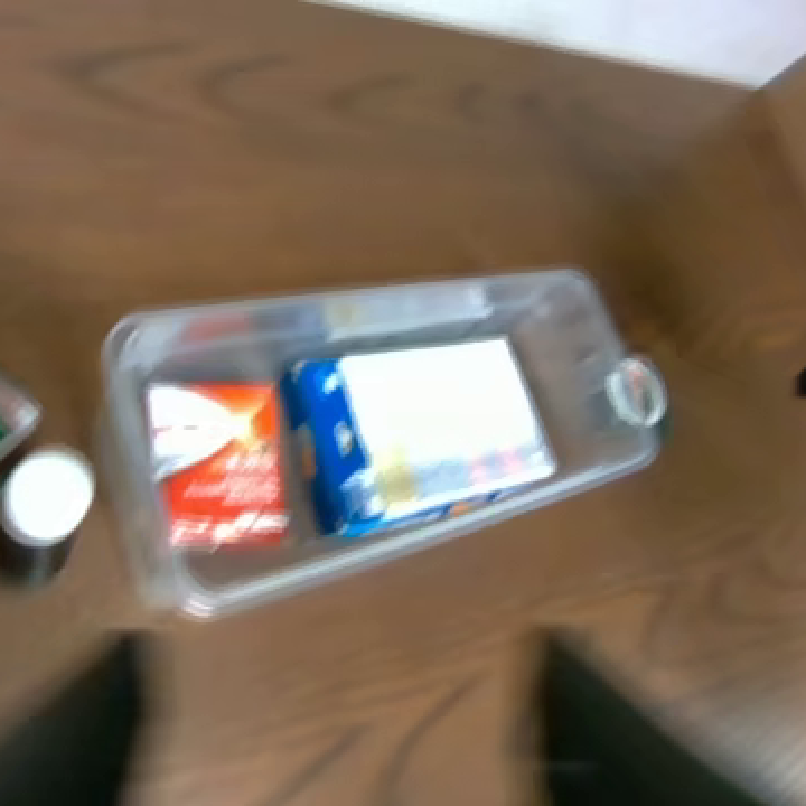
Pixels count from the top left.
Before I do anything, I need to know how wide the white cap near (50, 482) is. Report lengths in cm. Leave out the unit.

3.8

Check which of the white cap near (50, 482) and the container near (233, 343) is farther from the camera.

container

